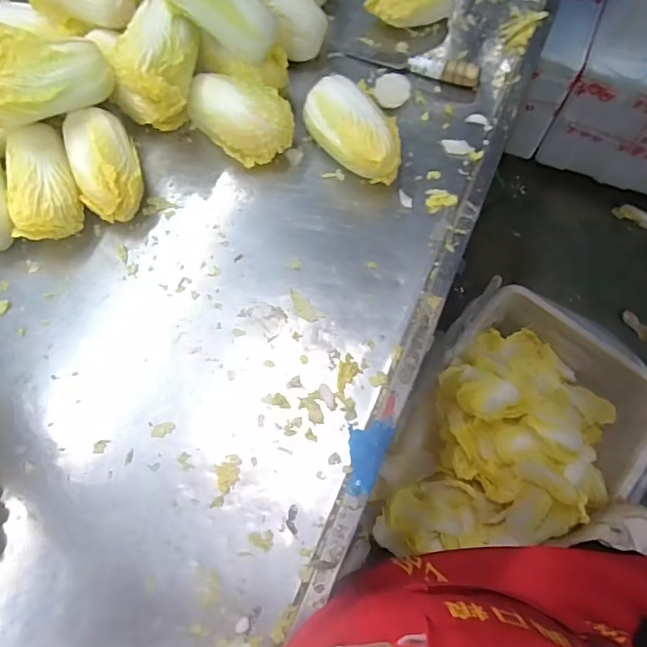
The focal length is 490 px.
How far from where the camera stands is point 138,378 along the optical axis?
0.521 meters

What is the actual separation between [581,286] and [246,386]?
1190 millimetres

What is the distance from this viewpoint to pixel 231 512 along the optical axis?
0.472 m

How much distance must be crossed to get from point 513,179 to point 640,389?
0.718 meters

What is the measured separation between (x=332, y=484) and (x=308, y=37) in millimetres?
538

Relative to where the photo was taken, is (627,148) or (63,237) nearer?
(63,237)

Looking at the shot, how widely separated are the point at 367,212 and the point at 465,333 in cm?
52.8

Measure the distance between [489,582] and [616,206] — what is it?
128.1cm

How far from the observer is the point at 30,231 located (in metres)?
0.529

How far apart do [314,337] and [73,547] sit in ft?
1.012

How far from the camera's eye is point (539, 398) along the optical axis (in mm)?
1005

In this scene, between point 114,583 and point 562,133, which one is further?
point 562,133

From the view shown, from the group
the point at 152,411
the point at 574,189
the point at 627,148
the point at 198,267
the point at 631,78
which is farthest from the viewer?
the point at 574,189

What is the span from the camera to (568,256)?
1.415m

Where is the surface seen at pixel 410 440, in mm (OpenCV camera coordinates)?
(170, 229, 966)

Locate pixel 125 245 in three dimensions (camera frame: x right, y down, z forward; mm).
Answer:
(-232, -91, 577)

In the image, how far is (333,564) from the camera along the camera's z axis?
42.8cm

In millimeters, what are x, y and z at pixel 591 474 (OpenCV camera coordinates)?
(527, 297, 972)

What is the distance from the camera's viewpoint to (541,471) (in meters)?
0.913

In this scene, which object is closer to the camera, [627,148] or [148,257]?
[148,257]

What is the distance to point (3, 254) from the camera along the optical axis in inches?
22.54

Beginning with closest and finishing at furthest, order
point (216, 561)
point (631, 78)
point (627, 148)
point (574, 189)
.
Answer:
point (216, 561) → point (631, 78) → point (627, 148) → point (574, 189)

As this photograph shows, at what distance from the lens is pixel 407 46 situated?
667mm
